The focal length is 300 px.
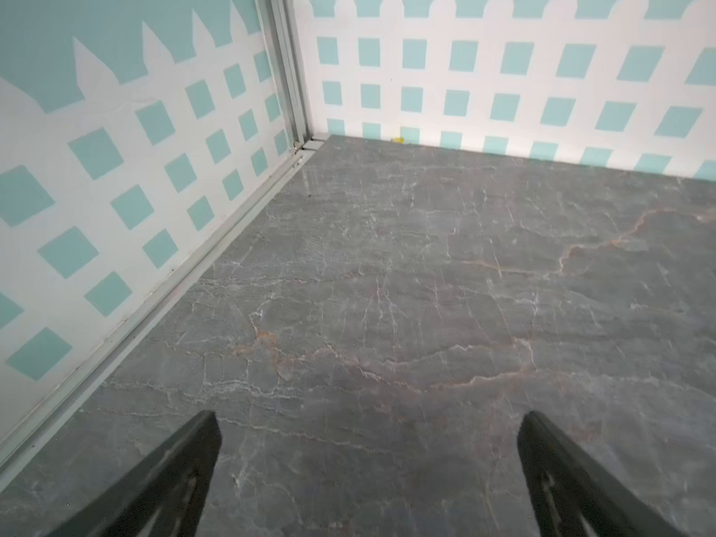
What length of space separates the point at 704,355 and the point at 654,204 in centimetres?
16.4

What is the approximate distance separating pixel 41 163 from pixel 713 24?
0.579 m

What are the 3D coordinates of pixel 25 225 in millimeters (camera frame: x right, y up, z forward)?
(-235, 29, 219)

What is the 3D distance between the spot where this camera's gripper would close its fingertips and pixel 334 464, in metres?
0.089

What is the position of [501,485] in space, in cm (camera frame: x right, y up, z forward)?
(7.4, -10.4, 15.4)

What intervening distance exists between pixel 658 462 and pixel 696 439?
0.091ft

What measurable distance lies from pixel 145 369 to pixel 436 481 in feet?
0.652

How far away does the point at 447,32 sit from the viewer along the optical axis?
34.3 cm

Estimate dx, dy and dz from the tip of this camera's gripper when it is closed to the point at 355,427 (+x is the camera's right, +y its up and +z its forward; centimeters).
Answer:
(-0.3, -3.8, 8.2)

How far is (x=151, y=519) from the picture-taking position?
0.072 m

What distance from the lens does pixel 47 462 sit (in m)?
0.180

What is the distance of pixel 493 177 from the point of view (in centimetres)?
33.5

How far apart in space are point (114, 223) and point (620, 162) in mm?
559

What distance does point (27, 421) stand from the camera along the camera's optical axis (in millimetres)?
219

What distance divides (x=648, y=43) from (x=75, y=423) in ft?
1.849

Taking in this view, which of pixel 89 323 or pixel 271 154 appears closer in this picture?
pixel 89 323

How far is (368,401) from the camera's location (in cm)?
18.6

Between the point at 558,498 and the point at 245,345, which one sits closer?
the point at 558,498

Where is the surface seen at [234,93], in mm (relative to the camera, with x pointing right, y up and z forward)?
(-150, 200, 365)

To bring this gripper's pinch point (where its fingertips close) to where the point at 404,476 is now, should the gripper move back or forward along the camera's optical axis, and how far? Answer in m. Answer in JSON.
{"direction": "forward", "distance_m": 0.064}

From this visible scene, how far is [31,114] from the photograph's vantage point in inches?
8.22

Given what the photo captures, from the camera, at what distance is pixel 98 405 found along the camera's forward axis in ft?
0.654

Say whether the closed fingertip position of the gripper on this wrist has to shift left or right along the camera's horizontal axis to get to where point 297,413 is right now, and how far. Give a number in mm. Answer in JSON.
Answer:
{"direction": "left", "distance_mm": 39}

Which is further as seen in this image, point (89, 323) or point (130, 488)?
point (89, 323)

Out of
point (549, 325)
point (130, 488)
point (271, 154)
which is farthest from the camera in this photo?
point (271, 154)

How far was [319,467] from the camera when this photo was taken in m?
0.166

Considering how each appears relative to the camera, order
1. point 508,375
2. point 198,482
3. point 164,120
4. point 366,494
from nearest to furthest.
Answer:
point 198,482, point 366,494, point 508,375, point 164,120
